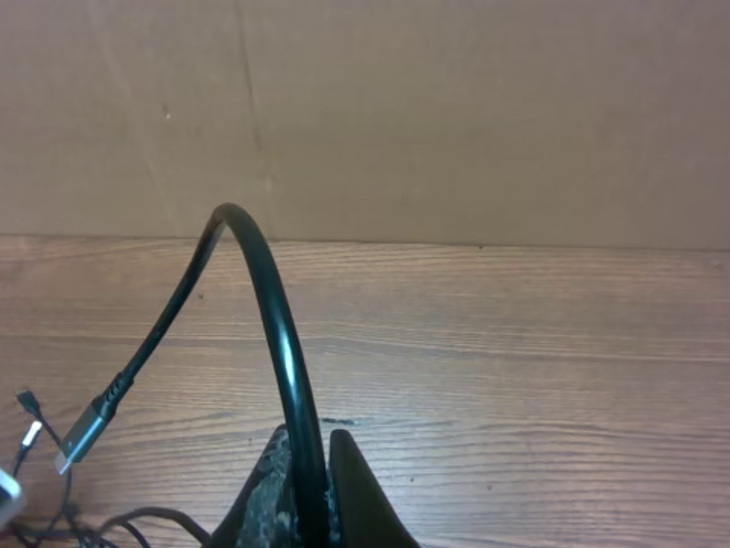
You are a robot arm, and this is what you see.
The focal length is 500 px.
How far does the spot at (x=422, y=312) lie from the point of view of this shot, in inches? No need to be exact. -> Approximately 26 in.
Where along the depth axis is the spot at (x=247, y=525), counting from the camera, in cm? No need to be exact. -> Approximately 6 cm.
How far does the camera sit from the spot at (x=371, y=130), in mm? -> Approximately 552 mm.
